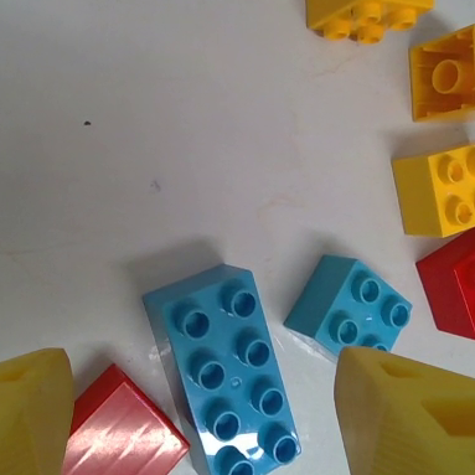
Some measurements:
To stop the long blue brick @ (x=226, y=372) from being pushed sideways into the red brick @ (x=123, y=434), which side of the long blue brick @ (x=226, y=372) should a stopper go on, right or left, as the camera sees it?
left
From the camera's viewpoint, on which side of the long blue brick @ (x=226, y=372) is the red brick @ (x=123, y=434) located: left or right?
left
